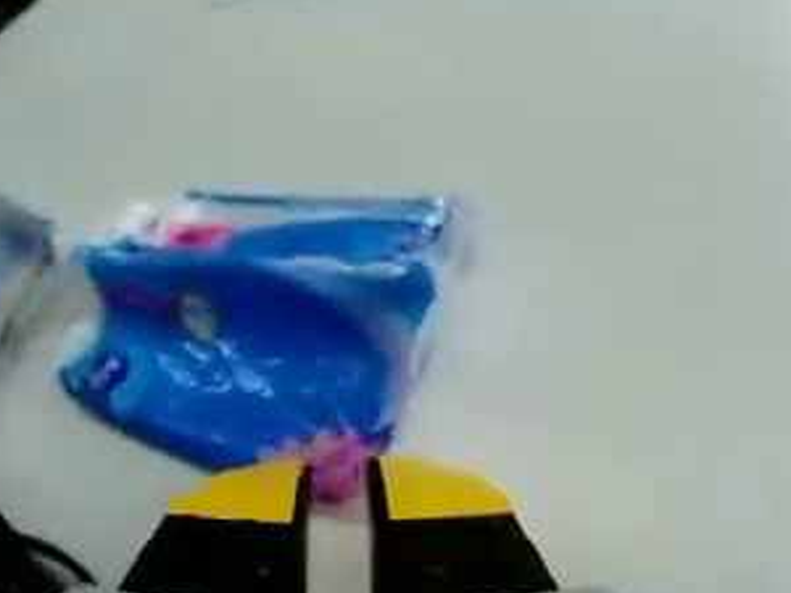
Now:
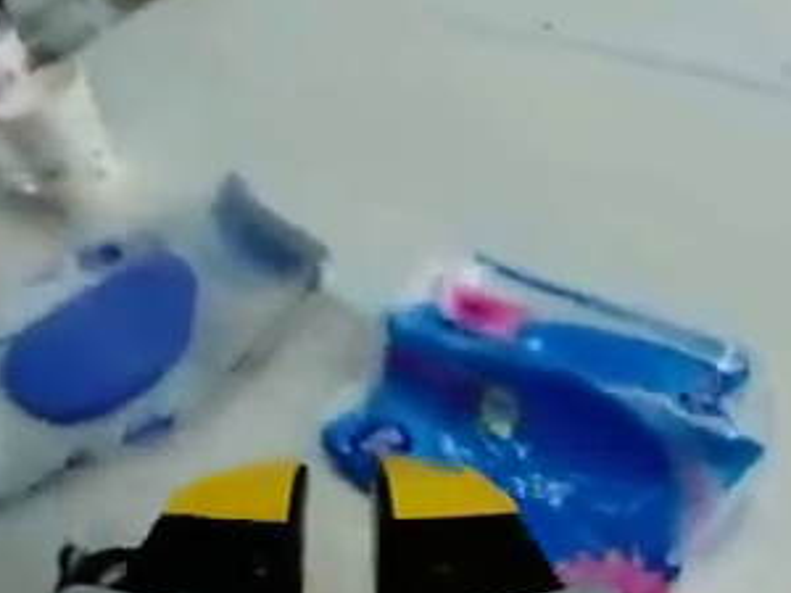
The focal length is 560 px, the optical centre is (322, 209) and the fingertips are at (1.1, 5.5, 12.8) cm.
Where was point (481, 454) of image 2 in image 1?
[188, 361]
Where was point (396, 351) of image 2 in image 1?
[106, 289]
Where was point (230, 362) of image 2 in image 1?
out of view
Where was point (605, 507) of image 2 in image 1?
[309, 387]
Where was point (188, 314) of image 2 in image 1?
out of view
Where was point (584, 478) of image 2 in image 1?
[281, 361]
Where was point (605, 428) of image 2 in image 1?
[292, 307]
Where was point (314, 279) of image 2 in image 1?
[47, 251]
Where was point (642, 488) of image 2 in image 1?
[344, 359]
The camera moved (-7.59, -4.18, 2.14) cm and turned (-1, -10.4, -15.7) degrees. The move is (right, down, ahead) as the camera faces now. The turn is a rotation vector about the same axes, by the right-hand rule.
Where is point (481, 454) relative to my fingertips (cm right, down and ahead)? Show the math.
Match in image 1: (188, 361)
Lens distortion: too large to triangulate
Estimated depth ~ 16.6 cm
Right of the camera ~ 5.2 cm
Down from the camera ~ 8.1 cm
From the fingertips = (right, down, depth) - fingertips = (5.2, 8.1, 16.6) - (1.1, 5.5, 12.8) = (4.1, 2.6, 3.8) cm
Between the fingers? no
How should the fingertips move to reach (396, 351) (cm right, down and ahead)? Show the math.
Match in image 1: (106, 289)
Lens distortion: too large to triangulate
Estimated depth ~ 18.7 cm
Right of the camera ~ 2.6 cm
Down from the camera ~ 4.9 cm
From the fingertips = (right, down, depth) - fingertips = (2.6, 4.9, 18.7) - (1.1, 5.5, 12.8) = (1.5, -0.6, 5.9) cm
Between the fingers? no
